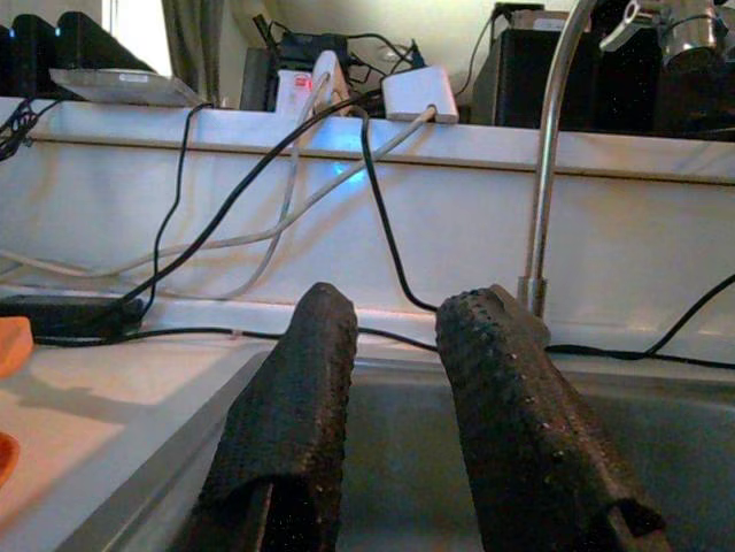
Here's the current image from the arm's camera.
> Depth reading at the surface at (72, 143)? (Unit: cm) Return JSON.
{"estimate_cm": 49.1}
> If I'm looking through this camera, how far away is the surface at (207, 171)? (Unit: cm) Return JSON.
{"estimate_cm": 48.2}
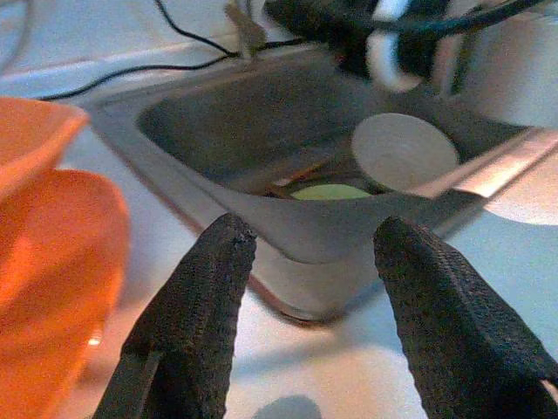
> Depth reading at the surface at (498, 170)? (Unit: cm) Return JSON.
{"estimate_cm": 20.6}
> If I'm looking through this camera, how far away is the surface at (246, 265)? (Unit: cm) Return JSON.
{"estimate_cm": 9.8}
